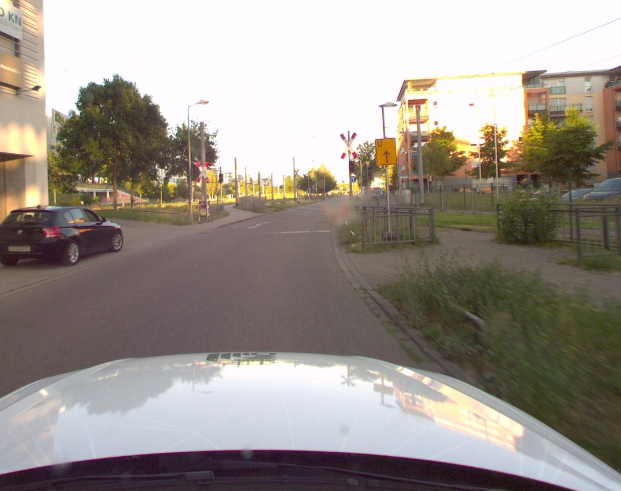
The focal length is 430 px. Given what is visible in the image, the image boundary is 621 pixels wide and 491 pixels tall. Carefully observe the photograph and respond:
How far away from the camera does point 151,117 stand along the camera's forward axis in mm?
30894

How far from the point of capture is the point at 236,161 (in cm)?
5386

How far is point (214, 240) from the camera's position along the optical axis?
1571cm

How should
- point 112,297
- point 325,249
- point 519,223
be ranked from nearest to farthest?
point 112,297 < point 519,223 < point 325,249

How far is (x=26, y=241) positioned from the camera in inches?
324

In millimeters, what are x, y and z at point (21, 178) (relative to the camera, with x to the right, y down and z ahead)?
(-14763, -3217, 19327)

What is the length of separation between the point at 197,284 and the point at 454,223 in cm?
1434

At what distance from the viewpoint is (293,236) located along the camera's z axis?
16.7m

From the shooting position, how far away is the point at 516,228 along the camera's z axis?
1125 centimetres

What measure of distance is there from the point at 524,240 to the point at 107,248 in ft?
35.2

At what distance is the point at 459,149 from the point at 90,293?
2252 inches

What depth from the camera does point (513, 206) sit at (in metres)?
11.7

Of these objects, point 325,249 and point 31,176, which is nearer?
point 325,249

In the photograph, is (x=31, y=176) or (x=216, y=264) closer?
(x=216, y=264)

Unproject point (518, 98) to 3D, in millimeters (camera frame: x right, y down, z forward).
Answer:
(28146, -20441, 63701)

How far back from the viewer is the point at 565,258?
912 cm

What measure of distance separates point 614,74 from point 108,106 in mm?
71597

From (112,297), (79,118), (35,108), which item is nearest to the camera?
(112,297)

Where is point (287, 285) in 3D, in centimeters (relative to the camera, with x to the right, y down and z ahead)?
(-47, 67, 769)

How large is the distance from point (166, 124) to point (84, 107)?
6.28m

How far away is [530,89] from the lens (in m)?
63.7

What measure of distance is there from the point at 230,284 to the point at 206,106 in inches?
705

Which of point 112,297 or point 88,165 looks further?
point 88,165
